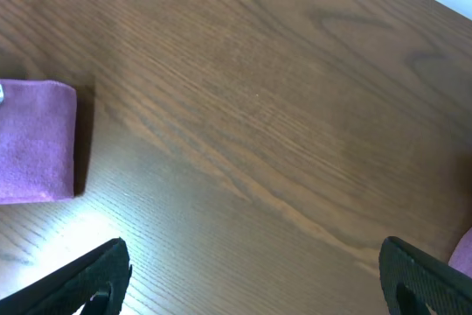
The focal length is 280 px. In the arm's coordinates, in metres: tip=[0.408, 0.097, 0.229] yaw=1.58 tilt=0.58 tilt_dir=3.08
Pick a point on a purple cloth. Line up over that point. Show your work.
Purple cloth: at (22, 128)
Spot straight below the gripper: (241, 217)
Gap right in the image ≈ -0.228 m
Gap up in the image ≈ 0.092 m
Image right, in the arm's axes = (cos(yaw), sin(yaw)) = (cos(1.58), sin(1.58)) = (-0.009, 1.000)
Image up, in the arm's axes = (-sin(yaw), cos(yaw)) = (-1.000, -0.009)
Move = gap right * image right + gap up * image up = -0.228 * (-0.009, 1.000) + 0.092 * (-1.000, -0.009) = (-0.090, -0.229) m
New position = tip + move = (0.408, 0.097) + (-0.090, -0.229) = (0.318, -0.132) m
Distance to move = sqrt((-0.090)^2 + (-0.229)^2) = 0.246 m
Lined up to begin with (within 0.02 m)? 0.246 >= 0.02, so no
